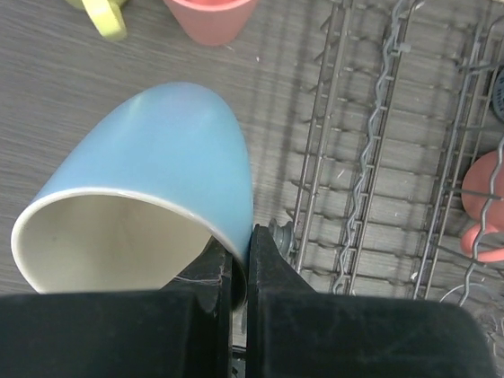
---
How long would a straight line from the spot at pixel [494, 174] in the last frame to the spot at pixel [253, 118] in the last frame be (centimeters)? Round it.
22 centimeters
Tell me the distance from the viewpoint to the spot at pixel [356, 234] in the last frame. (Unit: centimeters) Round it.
36 centimeters
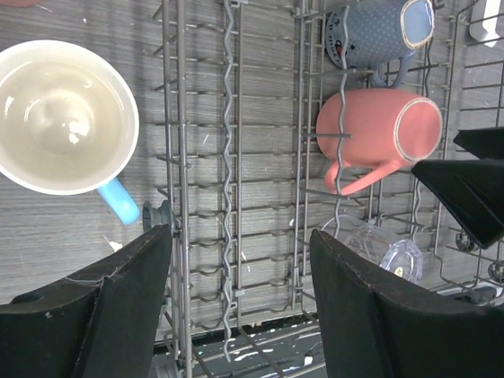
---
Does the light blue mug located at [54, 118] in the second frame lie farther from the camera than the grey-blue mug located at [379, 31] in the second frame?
no
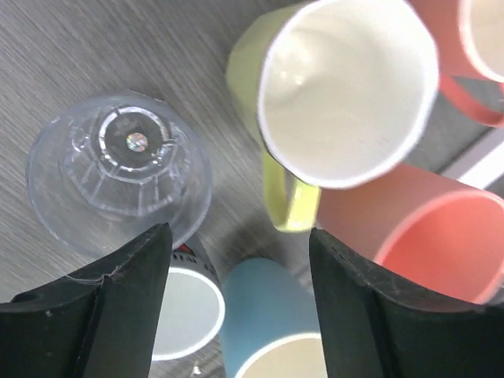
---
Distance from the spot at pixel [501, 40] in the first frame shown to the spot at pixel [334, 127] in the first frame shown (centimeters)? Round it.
19 centimeters
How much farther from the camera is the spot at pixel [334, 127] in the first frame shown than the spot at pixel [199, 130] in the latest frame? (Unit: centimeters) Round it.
9 centimeters
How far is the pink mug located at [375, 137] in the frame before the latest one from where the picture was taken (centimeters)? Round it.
32 centimeters
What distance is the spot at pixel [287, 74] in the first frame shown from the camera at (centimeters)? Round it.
34 centimeters
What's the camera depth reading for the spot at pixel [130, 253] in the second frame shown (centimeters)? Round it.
11 centimeters
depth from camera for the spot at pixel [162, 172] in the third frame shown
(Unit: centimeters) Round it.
26 centimeters
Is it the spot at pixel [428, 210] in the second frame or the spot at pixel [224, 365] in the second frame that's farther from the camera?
the spot at pixel [428, 210] in the second frame
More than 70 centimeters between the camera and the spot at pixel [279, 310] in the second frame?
no
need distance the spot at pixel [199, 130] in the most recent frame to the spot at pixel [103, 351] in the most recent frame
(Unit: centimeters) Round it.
19 centimeters
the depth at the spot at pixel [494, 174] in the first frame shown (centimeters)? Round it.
30 centimeters
